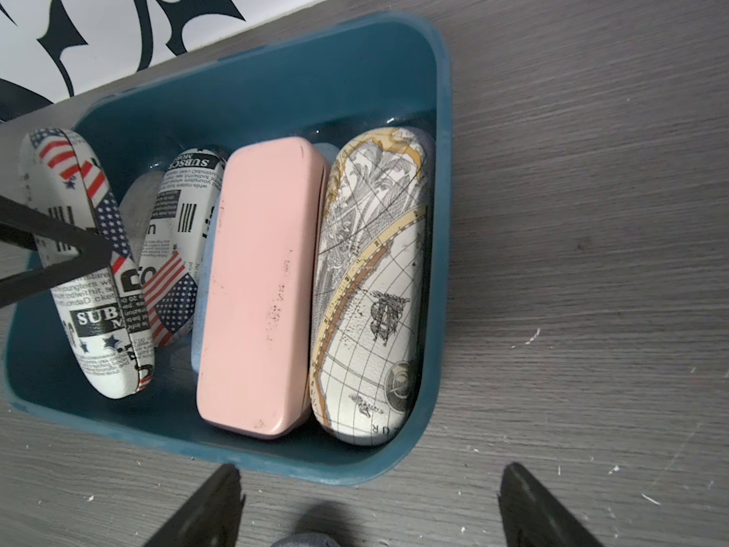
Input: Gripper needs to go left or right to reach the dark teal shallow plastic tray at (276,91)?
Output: left
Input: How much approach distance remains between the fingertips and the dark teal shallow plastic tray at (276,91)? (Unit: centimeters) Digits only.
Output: 22.9
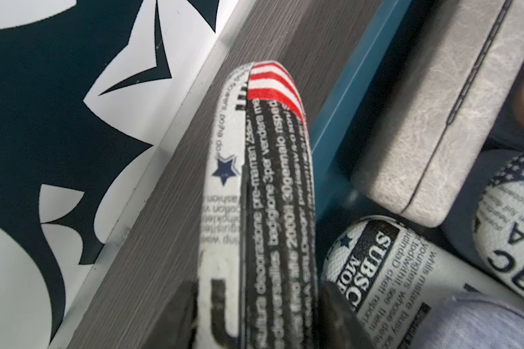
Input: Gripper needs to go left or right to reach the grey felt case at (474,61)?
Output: right
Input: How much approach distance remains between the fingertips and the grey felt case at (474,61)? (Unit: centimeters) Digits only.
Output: 6.0
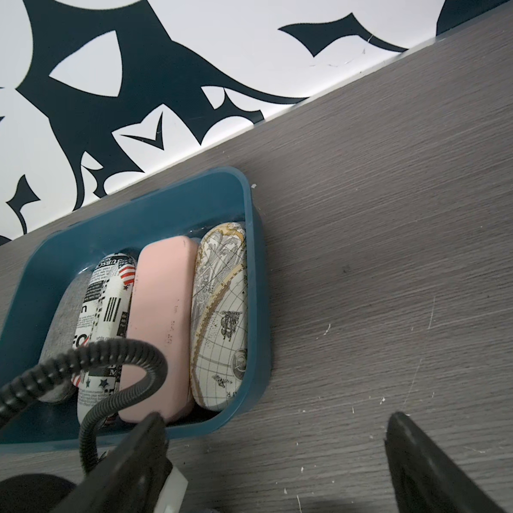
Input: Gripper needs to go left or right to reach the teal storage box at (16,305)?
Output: left
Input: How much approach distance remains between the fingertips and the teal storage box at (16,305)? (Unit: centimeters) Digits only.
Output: 24.4
